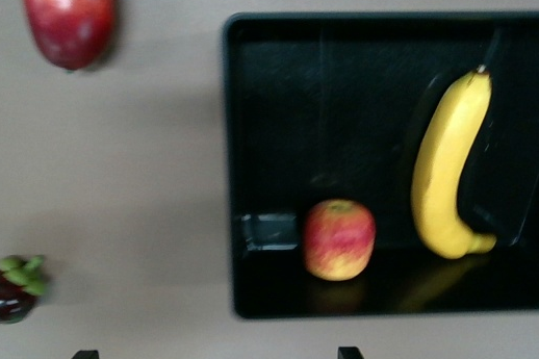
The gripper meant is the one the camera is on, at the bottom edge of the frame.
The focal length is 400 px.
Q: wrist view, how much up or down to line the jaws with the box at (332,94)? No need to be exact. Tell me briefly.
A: Just 0.14m up.
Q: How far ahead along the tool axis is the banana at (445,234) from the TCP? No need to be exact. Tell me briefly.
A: About 0.23m.
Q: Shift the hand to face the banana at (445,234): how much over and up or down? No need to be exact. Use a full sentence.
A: Move 0.20m to the right and 0.01m up to align with the banana at (445,234).
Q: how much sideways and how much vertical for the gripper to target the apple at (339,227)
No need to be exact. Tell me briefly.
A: Just 0.09m to the right and 0.02m up.
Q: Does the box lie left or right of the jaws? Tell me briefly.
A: My answer: right.
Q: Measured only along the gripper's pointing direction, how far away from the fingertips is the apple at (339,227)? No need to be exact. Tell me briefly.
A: Around 0.20m forward.
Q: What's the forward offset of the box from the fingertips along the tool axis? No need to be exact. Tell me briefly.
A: 0.21m from the fingertips.
